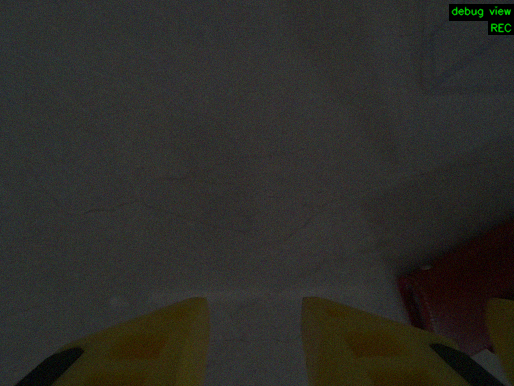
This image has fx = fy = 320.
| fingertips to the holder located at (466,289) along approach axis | 2.7 inches. |
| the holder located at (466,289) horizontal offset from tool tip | Right by 4.8 inches. |
